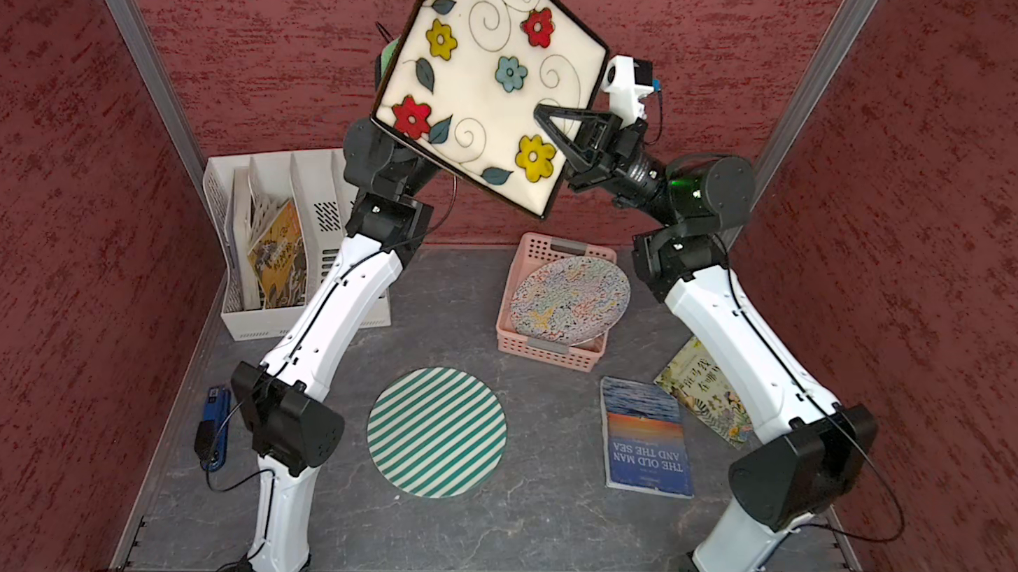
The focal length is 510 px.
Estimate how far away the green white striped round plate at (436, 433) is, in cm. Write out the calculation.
Opposite edges: (366, 433), (507, 433)
Real size ≈ 25.7 cm
Size in pixels = 507 - 366 = 141 px
Distance from the camera = focal length × real size / size in pixels = 510 × 25.7 / 141 = 93.0 cm
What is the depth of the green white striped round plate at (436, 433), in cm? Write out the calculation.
Opposite edges: (436, 366), (436, 500)
Real size ≈ 25.3 cm
Size in pixels = 500 - 366 = 134 px
Distance from the camera = focal length × real size / size in pixels = 510 × 25.3 / 134 = 96.3 cm
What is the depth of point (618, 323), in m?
0.968
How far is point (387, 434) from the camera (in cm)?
92.4
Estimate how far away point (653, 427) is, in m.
0.939
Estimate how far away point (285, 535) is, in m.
0.608
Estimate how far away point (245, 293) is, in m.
1.057
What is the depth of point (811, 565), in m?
0.800
